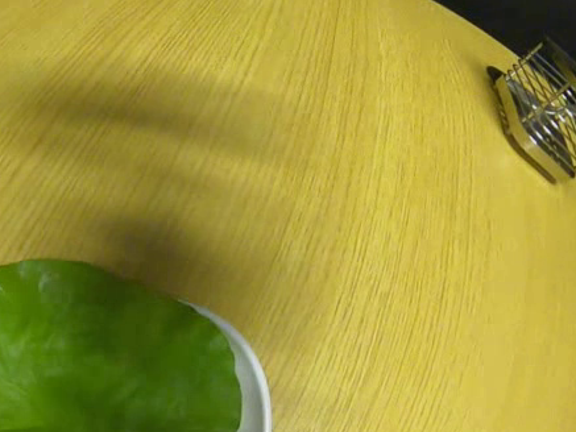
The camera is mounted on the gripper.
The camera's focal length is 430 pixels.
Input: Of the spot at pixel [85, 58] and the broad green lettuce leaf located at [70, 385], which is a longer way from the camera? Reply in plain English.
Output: Of the two, the spot at pixel [85, 58] and the broad green lettuce leaf located at [70, 385], the farther is the spot at pixel [85, 58].
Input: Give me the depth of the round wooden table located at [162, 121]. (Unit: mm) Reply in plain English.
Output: The round wooden table located at [162, 121] sits 199 mm from the camera.
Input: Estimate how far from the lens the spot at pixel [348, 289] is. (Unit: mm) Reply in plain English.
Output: The distance between the lens and the spot at pixel [348, 289] is 188 mm.
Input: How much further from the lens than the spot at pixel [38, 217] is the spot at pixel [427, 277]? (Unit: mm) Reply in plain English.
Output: The extra depth of the spot at pixel [427, 277] over the spot at pixel [38, 217] is 47 mm.
